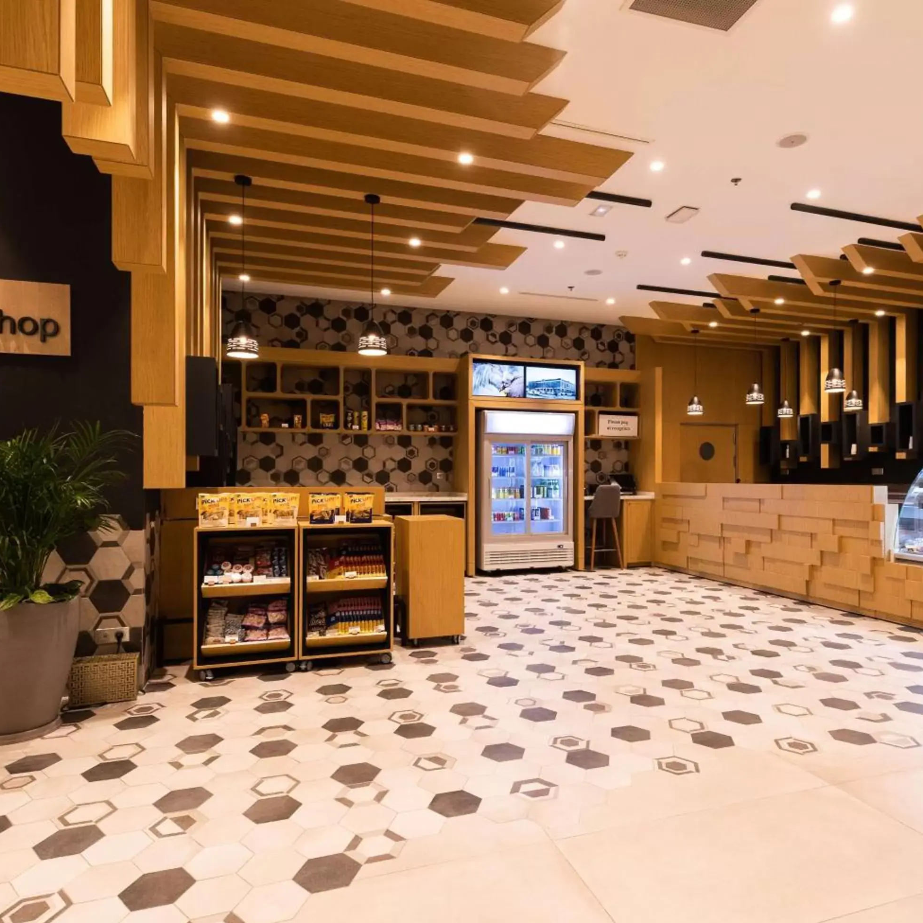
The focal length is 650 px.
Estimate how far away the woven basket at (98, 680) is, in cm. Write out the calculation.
Edge pixels: (67, 682), (139, 681)
Real span ≈ 38.6 cm
Span in the image = √((139 − 67)² + (682 − 681)²) = 72 px
Depth = focal length × real span ÷ span in the image = 650 × 38.6 ÷ 72 = 348.5 cm
